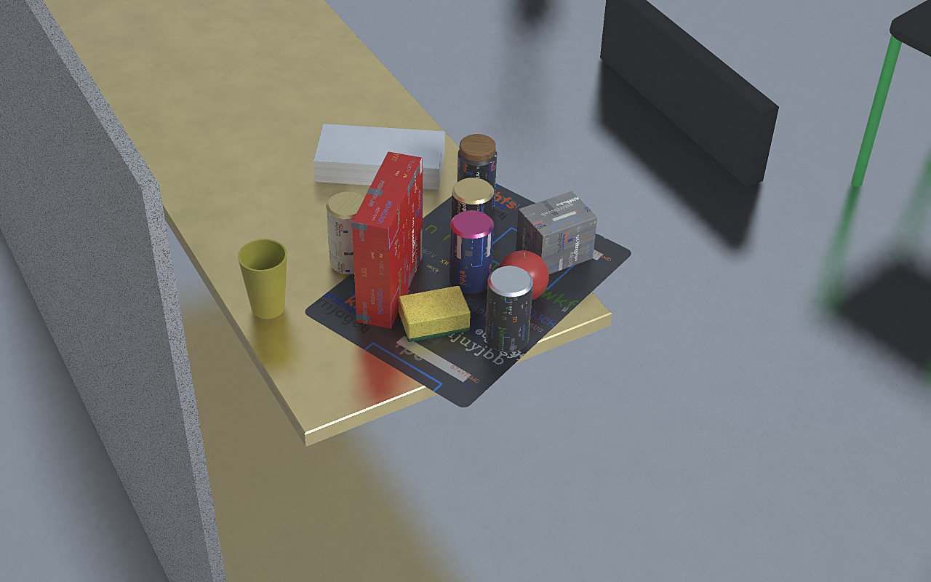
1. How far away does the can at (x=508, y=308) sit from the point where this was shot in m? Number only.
1.96
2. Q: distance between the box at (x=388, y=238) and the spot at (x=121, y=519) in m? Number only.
0.99
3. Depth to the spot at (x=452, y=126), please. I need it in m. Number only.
3.53
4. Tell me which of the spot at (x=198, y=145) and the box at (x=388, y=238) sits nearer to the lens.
box at (x=388, y=238)
